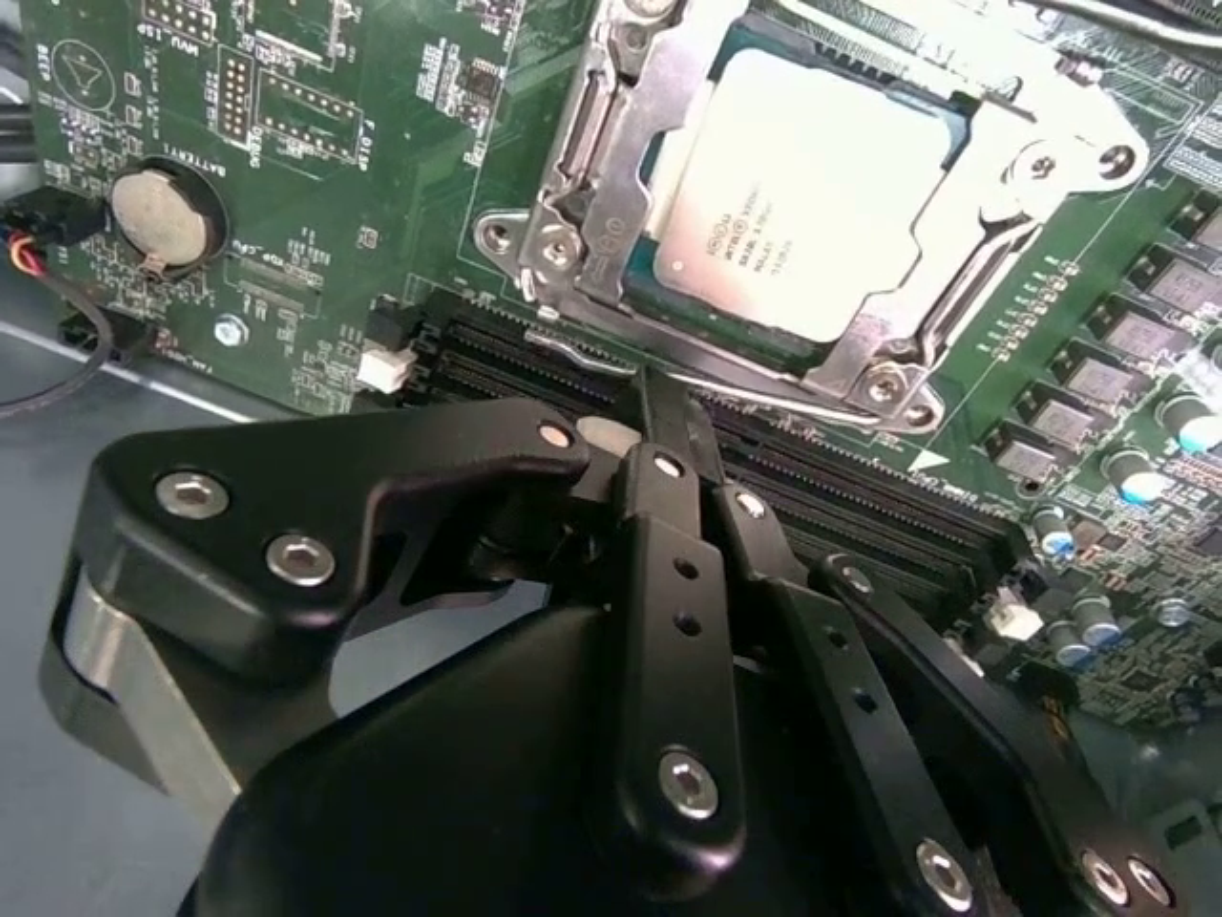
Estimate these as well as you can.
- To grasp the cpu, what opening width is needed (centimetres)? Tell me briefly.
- It's about 4.3cm across.
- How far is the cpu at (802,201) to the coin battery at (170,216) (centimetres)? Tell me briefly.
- Estimated: 12.6cm.
